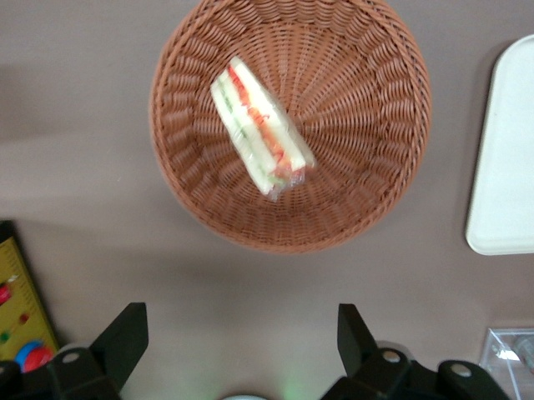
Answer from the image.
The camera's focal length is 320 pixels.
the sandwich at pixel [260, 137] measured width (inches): 2.3
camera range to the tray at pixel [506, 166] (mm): 400
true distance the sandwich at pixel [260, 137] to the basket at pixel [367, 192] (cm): 16.4
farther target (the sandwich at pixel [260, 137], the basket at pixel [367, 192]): basket
